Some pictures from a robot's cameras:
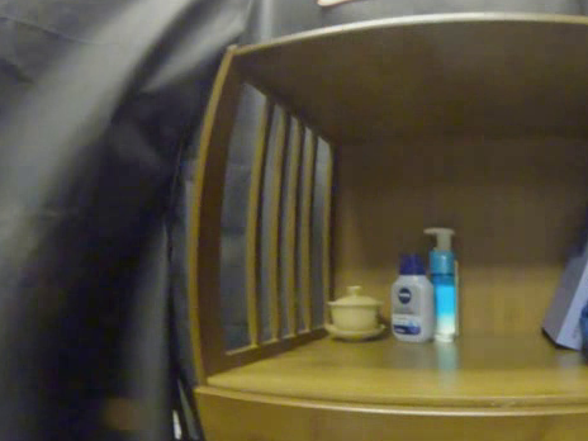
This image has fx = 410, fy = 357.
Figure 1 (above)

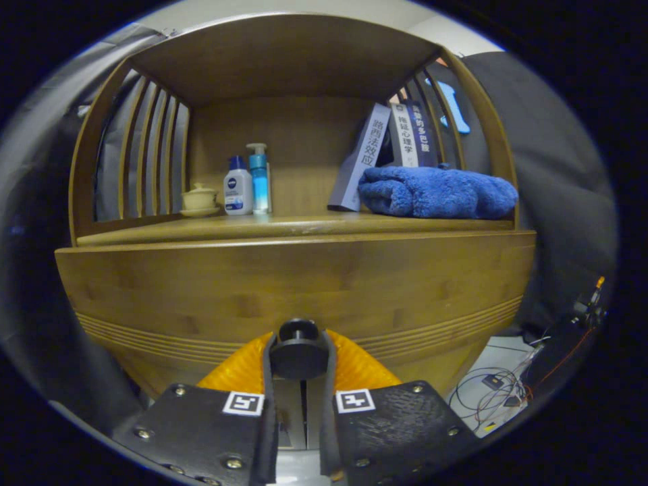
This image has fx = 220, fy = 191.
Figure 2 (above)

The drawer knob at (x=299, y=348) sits 110 millimeters from the camera.
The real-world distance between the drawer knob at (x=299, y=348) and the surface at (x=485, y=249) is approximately 192 millimeters.
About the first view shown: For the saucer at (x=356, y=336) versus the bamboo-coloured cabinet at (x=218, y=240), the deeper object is the saucer.
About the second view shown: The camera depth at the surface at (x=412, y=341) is 176 millimeters.
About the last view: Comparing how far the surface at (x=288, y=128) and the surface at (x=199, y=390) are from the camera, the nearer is the surface at (x=199, y=390).
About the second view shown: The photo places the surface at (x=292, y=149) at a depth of 491 millimeters.
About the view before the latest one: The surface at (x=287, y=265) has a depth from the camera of 577 millimeters.
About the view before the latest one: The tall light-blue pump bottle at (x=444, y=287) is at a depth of 555 millimeters.
